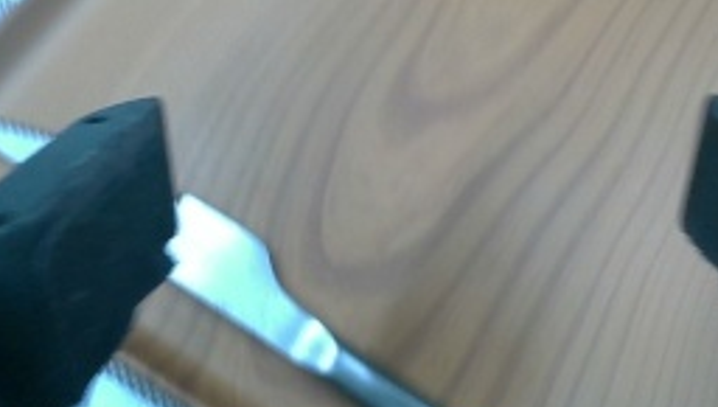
**Question:** Which one is farther, camera-wise: point [99, 270] or point [562, 290]?
**Answer:** point [562, 290]

**Question:** Depth estimate for point [197, 385], please. Answer in centimeters.
**Answer:** 16.2

**Question:** What's the z-distance of the knife near [256, 301] from the camera (centimeters)?
**Answer:** 16.9

**Question:** From where this photo was taken, how far away is point [337, 181] (centimeters)?
**Answer:** 17.7

